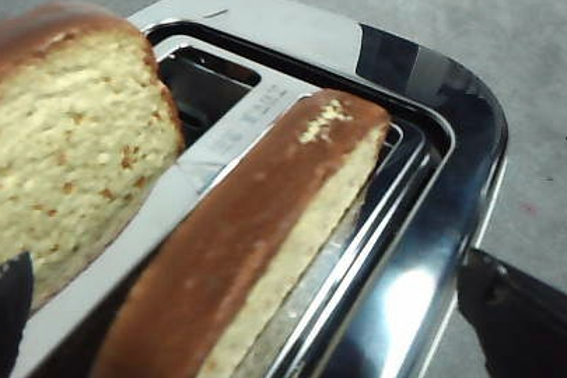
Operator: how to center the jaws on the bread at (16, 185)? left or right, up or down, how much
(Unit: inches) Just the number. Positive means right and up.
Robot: -2.4, 0.1
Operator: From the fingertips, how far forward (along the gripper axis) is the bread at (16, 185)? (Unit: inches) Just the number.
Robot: 1.4
